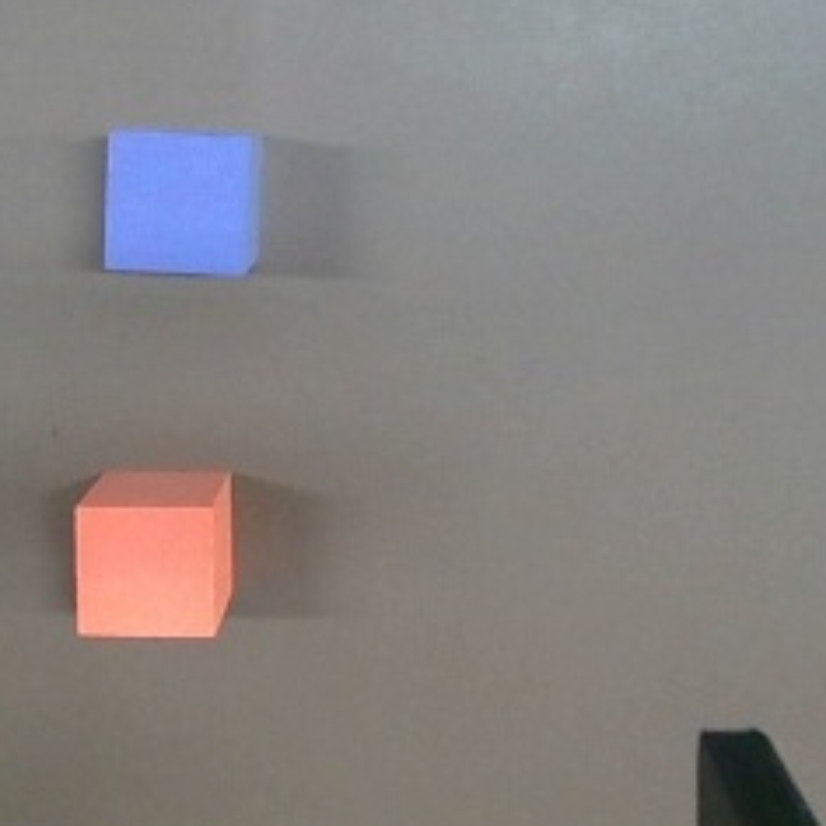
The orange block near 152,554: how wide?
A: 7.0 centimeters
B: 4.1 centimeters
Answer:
A
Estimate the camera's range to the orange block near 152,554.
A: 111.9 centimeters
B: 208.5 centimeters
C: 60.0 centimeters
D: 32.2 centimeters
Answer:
C
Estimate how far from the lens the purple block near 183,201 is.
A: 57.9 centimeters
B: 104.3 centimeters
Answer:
A
